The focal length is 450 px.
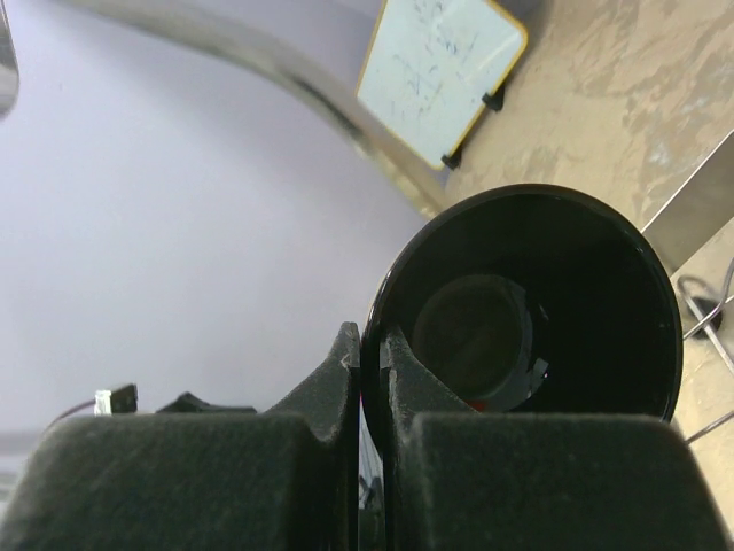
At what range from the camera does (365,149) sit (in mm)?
181

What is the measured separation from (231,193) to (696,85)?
72.2 cm

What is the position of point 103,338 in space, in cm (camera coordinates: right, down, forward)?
(-51.6, 10.7, 84.9)

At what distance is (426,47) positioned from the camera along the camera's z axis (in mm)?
662

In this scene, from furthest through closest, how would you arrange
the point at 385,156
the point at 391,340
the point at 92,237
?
the point at 92,237, the point at 385,156, the point at 391,340

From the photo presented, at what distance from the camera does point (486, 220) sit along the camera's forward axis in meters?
0.15

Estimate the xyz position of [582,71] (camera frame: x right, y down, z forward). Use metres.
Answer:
(0.208, -0.210, 0.446)

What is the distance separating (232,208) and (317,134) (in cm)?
20.8

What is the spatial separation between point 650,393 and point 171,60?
887 mm

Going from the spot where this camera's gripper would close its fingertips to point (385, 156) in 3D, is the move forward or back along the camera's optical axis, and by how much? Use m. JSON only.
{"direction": "forward", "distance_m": 0.033}

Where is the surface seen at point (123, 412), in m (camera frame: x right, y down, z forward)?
(-0.320, 0.167, 0.568)

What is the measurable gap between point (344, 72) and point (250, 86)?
17.2cm

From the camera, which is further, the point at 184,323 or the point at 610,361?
the point at 184,323

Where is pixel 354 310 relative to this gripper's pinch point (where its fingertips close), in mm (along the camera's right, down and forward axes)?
(-38, 41, 740)

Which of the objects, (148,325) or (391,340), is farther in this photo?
(148,325)

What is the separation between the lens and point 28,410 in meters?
0.85

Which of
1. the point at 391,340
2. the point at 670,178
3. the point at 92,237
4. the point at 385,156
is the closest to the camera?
the point at 391,340

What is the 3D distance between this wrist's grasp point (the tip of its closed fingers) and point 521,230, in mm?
66

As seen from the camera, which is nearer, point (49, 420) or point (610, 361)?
point (610, 361)

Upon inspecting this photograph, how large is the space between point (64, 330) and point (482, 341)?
904mm

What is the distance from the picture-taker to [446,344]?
0.19 m

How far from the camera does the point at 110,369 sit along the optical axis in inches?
33.85

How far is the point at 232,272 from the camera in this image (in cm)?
85.5

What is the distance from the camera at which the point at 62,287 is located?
2.711 ft

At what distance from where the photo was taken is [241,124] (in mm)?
814

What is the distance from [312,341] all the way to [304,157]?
35.2cm

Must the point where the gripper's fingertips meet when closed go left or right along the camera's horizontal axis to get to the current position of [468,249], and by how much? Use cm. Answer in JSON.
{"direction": "right", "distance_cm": 3.7}
